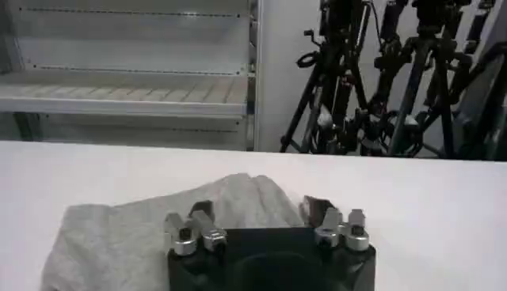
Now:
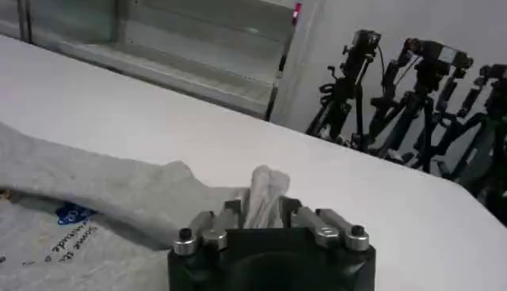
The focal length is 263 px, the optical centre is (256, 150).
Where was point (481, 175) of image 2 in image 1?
out of view
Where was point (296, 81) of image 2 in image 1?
[262, 60]
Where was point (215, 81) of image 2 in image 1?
[161, 91]
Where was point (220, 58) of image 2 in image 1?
[159, 57]
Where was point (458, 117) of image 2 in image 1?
[467, 54]
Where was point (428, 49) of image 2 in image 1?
out of view
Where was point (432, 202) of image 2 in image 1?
out of view
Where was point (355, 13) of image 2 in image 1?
out of view
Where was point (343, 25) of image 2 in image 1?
out of view
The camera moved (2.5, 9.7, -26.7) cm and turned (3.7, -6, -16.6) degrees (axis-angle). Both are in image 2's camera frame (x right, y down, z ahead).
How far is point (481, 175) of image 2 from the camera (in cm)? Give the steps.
Match in image 1: out of view, so can't triangulate
Depth ≈ 94.9 cm
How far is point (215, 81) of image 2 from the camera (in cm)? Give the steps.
Match in image 1: (161, 91)
Lens distortion: small
Corrected for the turn = (161, 91) rotated by (-3.7, 6, 16.6) degrees = (209, 90)
Shift in y = 90 − 81 = 9 px, too small to triangulate
Depth ≈ 109.8 cm
